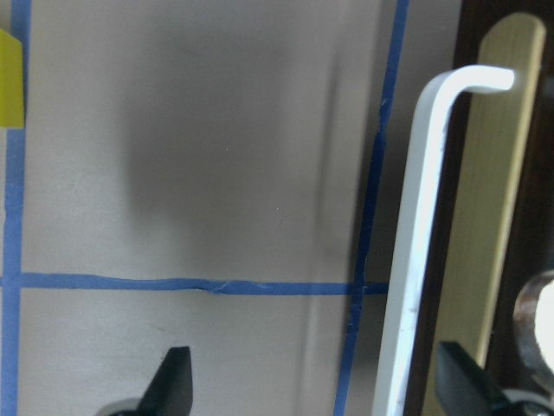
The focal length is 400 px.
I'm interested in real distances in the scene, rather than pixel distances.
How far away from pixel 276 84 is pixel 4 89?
6.26 inches

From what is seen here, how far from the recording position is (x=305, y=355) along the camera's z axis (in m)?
0.321

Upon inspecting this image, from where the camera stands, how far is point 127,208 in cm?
26.3

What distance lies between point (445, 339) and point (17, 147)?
0.263 m

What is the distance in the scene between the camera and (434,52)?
30.8 cm

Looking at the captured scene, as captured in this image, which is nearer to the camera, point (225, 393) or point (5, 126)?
point (5, 126)

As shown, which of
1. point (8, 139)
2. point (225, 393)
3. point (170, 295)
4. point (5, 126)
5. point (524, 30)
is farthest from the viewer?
point (225, 393)

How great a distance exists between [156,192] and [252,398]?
17.6 centimetres

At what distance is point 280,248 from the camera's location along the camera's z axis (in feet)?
0.981

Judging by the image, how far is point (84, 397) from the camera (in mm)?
275

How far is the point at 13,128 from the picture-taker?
0.775 feet

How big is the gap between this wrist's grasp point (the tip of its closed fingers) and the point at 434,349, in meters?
0.087

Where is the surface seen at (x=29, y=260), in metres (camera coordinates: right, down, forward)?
(-0.156, 0.032, 0.250)

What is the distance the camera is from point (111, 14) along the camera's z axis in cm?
24.0

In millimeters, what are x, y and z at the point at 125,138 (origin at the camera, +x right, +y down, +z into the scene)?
(-97, -45, 255)

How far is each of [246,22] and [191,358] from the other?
237 millimetres

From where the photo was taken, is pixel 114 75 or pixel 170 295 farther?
pixel 170 295

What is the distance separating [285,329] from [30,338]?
17.4 centimetres

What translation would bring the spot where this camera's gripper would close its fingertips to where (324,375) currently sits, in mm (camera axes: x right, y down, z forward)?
(24, 78, 168)

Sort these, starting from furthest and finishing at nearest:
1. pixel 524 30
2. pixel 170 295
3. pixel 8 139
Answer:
pixel 170 295 > pixel 8 139 > pixel 524 30

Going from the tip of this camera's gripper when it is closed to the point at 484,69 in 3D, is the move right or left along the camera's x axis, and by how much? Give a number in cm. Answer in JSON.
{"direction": "right", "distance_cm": 7.9}

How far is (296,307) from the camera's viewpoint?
31.1 centimetres

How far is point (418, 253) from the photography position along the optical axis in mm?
182

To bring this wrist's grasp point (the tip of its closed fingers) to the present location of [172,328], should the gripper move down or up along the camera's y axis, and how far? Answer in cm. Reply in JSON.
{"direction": "down", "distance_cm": 2.7}

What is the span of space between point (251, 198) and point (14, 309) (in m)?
0.167

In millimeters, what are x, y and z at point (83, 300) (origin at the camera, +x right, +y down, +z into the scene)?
(-129, 60, 264)
